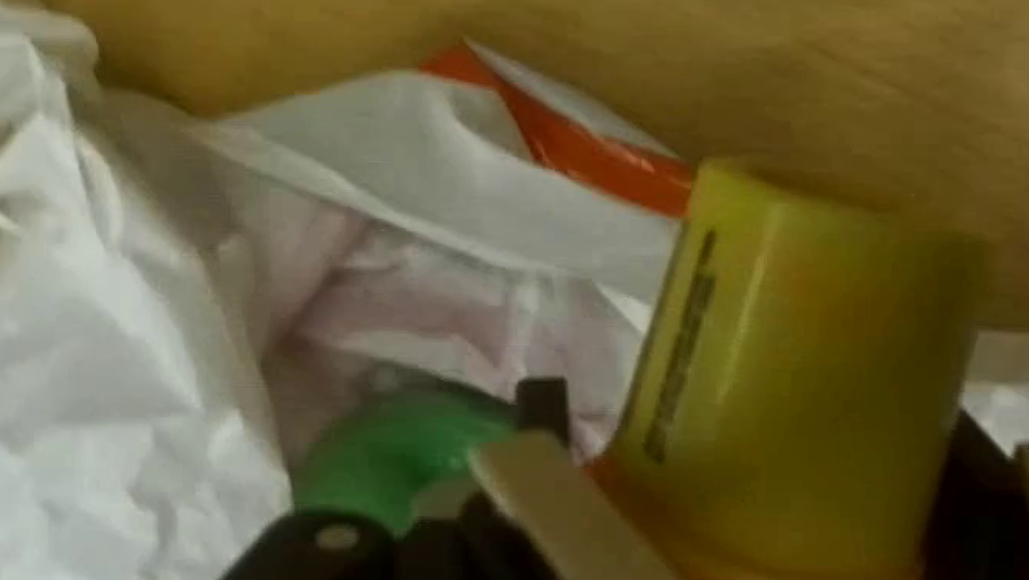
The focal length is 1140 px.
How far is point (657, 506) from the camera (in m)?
0.139
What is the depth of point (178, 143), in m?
0.290
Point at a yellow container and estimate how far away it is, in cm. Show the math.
Location: (812, 407)
Edge pixels: (629, 389), (938, 481)
Size in the image = √((938 − 629)² + (481 − 389)²) = 322 px
True size ≈ 3.9 cm
Distance = focal length × true size / size in the image = 1140 × 3.9 / 322 = 13.8 cm
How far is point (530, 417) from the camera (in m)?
0.152
